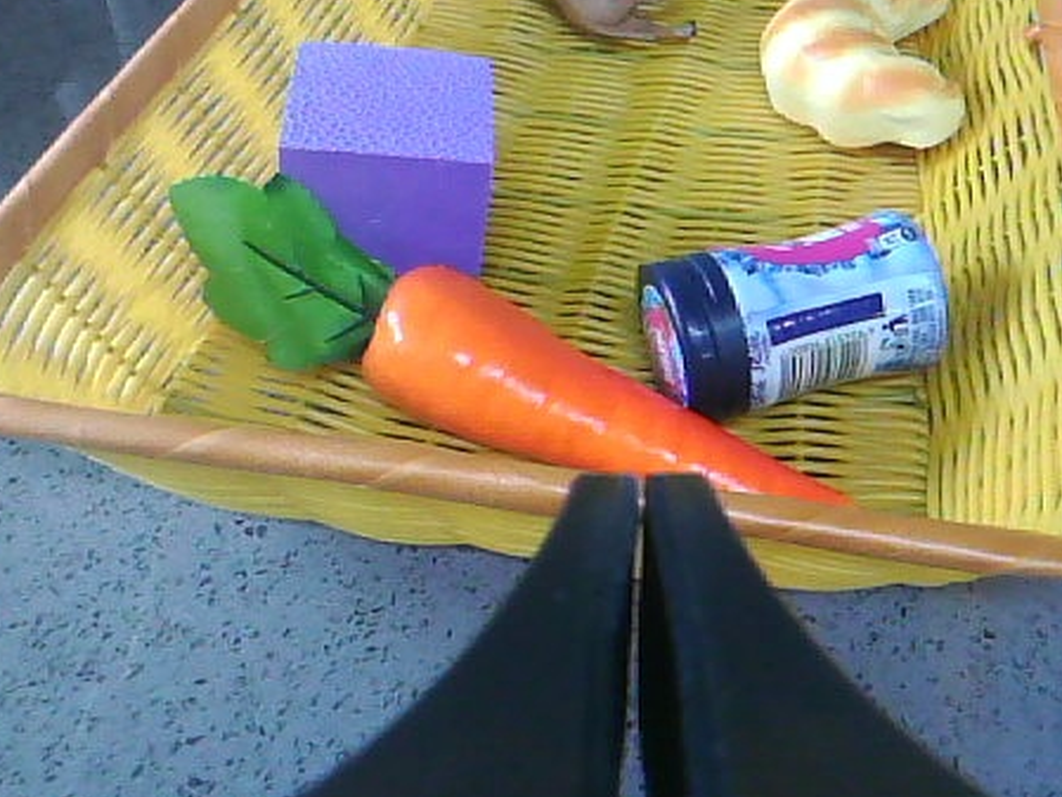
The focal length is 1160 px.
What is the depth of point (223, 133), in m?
0.373
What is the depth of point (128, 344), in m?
0.324
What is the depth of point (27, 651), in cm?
29.6
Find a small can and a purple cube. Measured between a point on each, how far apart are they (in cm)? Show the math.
Small can: at (765, 325), depth: about 31.5 cm
Purple cube: at (386, 138), depth: about 33.6 cm
Offset in the image plane: about 11.9 cm
Depth offset = 33.6 - 31.5 = 2.1 cm
Straight-line distance = sqrt(offset in the image plane^2 + depth offset^2) = sqrt(11.9^2 + 2.1^2) = 12.1 cm
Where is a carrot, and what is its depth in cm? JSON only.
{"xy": [464, 360], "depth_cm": 31.0}
